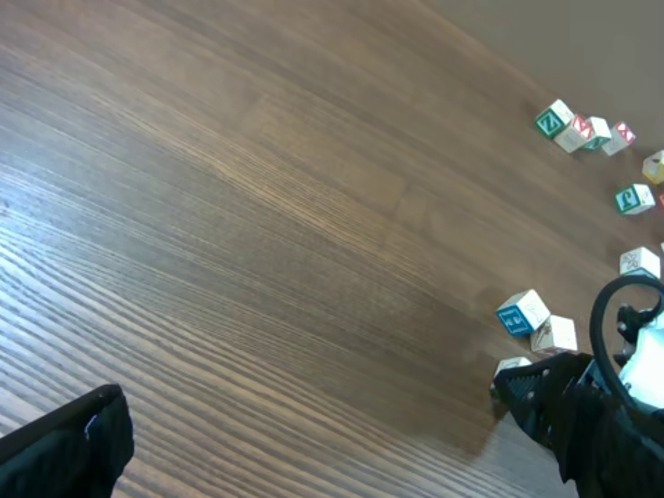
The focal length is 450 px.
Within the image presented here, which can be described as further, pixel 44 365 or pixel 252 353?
pixel 252 353

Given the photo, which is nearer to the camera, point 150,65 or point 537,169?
point 150,65

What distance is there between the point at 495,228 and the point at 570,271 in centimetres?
10.3

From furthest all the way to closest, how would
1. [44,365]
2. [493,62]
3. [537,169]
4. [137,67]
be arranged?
[493,62] → [537,169] → [137,67] → [44,365]

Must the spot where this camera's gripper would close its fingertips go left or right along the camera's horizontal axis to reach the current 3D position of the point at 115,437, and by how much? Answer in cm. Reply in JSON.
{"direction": "left", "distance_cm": 4.7}

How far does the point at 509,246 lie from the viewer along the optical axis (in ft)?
1.512

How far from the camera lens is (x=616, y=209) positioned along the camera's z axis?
55.8 cm

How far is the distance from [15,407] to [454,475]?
0.302 metres

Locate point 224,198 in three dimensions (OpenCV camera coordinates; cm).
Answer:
(-8.5, -4.0, 36.3)

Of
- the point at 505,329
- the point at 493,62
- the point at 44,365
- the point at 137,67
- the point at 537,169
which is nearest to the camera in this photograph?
the point at 44,365

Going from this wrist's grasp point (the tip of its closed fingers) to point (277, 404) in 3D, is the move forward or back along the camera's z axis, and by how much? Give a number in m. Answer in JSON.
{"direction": "forward", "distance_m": 0.223}

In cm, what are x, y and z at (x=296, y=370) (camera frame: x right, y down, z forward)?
(-2.6, 8.9, 33.2)

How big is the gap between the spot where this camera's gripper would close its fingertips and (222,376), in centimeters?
23.6

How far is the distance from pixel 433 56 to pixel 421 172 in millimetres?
177

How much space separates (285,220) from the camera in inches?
14.80

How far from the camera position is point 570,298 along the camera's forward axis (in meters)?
0.465

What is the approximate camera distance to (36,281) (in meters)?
0.293

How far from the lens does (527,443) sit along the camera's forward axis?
38.0 cm

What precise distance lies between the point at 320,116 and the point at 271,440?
0.288 metres

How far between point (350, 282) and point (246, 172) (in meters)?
0.127

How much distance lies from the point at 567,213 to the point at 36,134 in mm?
528

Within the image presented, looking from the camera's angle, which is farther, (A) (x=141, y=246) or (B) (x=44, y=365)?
(A) (x=141, y=246)

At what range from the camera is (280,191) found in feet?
1.263

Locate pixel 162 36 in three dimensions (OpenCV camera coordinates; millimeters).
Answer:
(-149, -188, 401)

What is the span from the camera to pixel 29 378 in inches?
10.70

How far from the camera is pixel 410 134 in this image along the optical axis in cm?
46.9

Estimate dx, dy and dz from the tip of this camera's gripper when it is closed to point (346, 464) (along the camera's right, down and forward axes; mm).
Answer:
(8, 120, 224)
